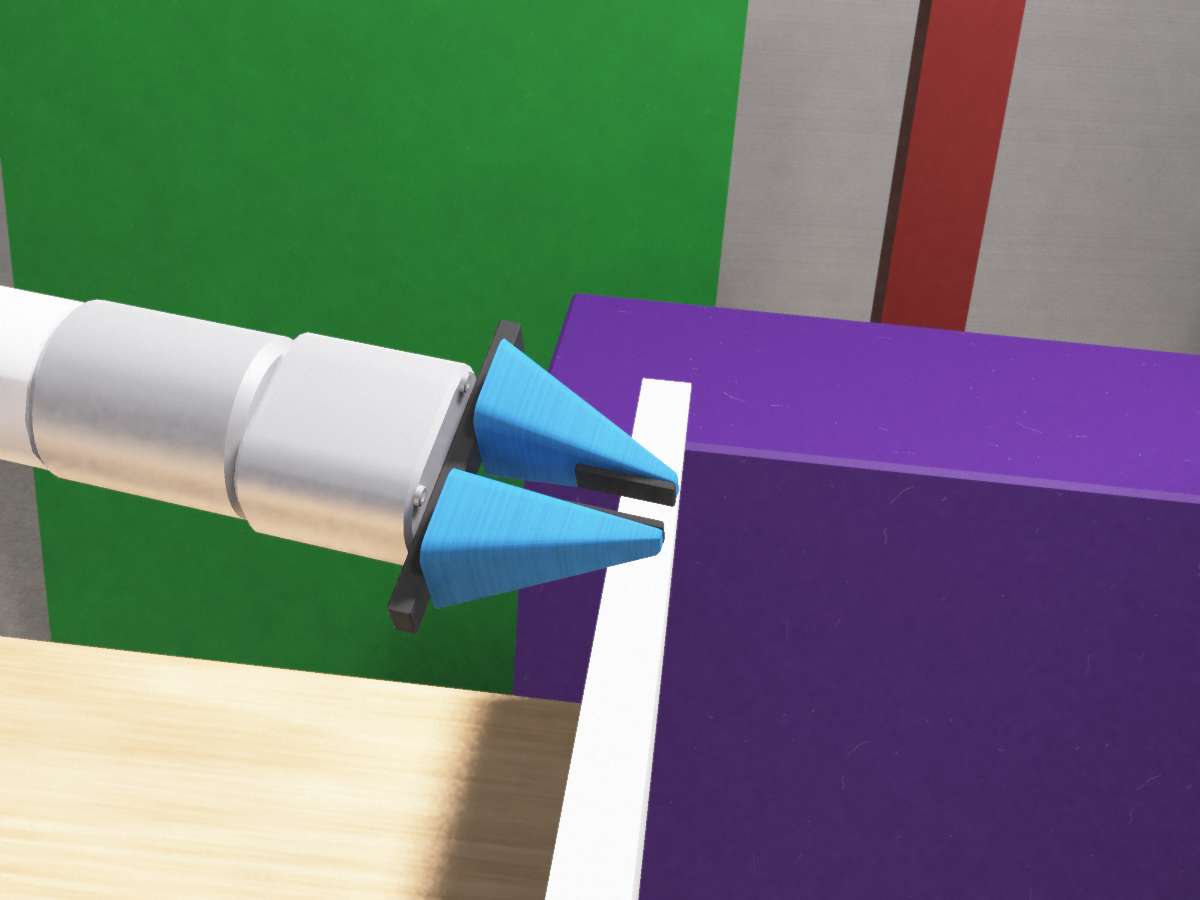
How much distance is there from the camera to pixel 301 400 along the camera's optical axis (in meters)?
0.382

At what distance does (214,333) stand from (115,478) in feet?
0.147

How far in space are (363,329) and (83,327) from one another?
1.053m

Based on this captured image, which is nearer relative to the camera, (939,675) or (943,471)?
(943,471)

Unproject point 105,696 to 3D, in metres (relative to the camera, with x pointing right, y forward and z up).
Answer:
(-0.218, 0.681, -0.108)

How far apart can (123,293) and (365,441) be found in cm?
114.9

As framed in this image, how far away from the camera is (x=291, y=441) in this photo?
376 millimetres

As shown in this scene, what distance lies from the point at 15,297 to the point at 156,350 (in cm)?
4.9

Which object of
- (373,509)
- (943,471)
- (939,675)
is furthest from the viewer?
(939,675)

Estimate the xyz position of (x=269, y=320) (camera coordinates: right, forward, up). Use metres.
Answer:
(-0.308, 1.444, 0.121)

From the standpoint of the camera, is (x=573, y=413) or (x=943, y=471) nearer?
(x=573, y=413)

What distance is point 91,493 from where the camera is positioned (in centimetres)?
154.5

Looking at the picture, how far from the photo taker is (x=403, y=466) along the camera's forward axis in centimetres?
37.0

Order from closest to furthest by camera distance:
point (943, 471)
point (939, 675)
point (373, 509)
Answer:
1. point (373, 509)
2. point (943, 471)
3. point (939, 675)

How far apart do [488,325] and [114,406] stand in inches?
41.17

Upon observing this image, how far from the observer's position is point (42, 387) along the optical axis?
0.387 meters

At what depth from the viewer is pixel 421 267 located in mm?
1406

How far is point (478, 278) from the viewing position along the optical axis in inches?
55.31

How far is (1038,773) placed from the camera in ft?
3.565

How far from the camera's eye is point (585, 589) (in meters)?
1.058

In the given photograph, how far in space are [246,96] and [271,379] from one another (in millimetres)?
1033

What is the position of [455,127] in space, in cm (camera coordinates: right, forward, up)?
(-12.6, 134.6, 28.1)
